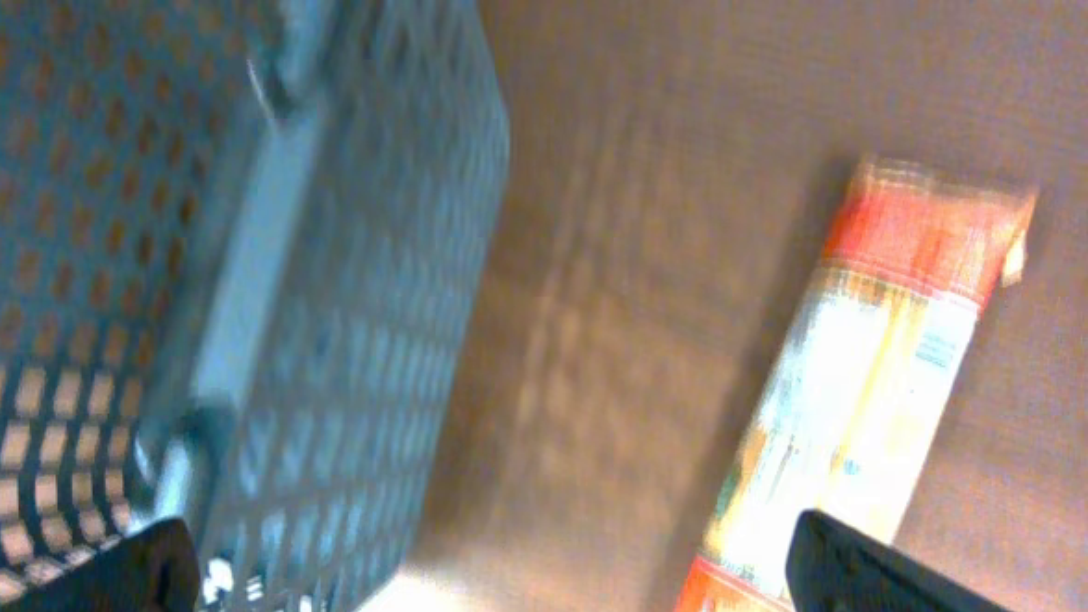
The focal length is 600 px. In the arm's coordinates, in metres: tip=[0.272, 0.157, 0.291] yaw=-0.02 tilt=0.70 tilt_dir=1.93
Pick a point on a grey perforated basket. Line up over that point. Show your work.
Grey perforated basket: pixel (191, 258)
Spot straight below the gripper: (634, 476)
Gap right in the picture ≈ -0.319 m
Gap up in the picture ≈ 0.154 m
Picture right, in the arm's axes = (cos(yaw), sin(yaw)) = (cos(-0.02), sin(-0.02)) = (1.000, -0.020)
Picture up, in the arm's axes = (-sin(yaw), cos(yaw)) = (0.020, 1.000)
Move = gap right * picture right + gap up * picture up = -0.319 * (1.000, -0.020) + 0.154 * (0.020, 1.000) = (-0.316, 0.160) m
Goal = tip + move = (0.272, 0.157) + (-0.316, 0.160) = (-0.044, 0.317) m
Distance to move = sqrt((-0.316)^2 + 0.160^2) = 0.354 m
Already lined up (within 0.02 m)? 0.354 >= 0.02, so no
